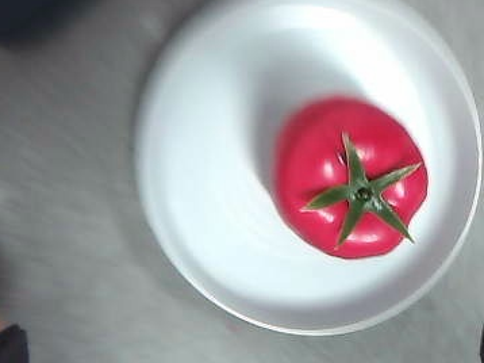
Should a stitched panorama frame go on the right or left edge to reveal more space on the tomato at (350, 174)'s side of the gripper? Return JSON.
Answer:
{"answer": "right"}
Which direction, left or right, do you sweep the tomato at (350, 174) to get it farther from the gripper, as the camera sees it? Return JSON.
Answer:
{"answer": "right"}
